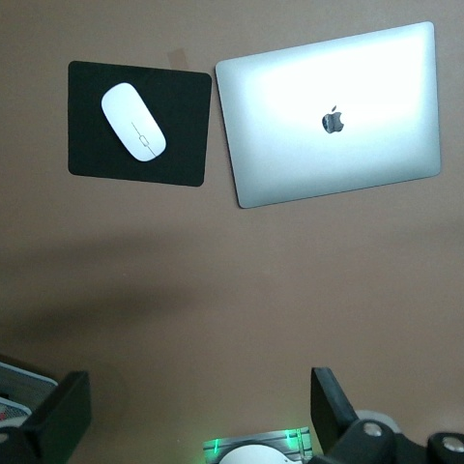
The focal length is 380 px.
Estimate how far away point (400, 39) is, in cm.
51.0
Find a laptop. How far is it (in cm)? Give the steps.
Position in the image: (333, 116)
Edges: (226, 134), (435, 98)
Size in pixels = √((435 - 226)² + (134 - 98)²) = 212 px
Physical size ≈ 30.2 cm
Distance = focal length × physical size / size in pixels = 380 × 30.2 / 212 = 54.1 cm
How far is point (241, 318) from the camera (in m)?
0.615
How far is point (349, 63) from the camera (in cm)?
51.8
